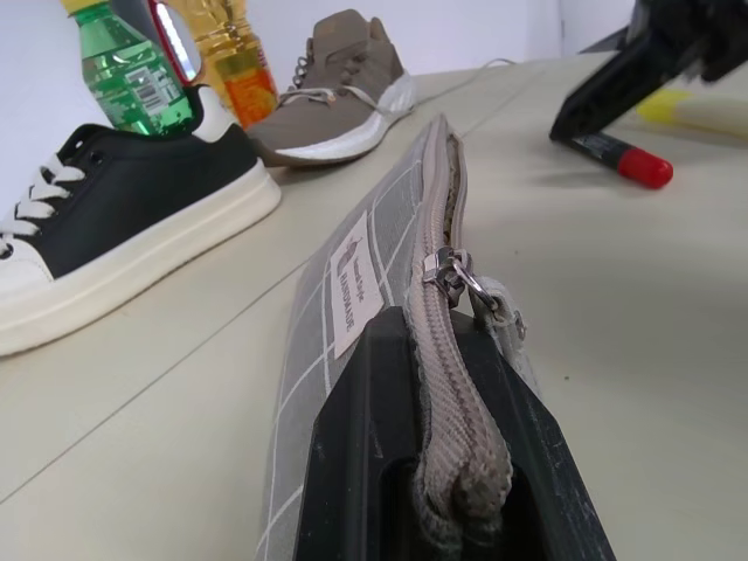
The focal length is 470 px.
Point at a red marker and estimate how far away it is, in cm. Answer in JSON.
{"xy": [629, 160], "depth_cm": 28.5}
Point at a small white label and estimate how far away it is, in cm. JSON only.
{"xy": [357, 303], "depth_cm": 13.7}
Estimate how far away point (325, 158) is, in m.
0.419
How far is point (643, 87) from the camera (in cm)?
23.9
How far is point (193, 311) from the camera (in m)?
0.296
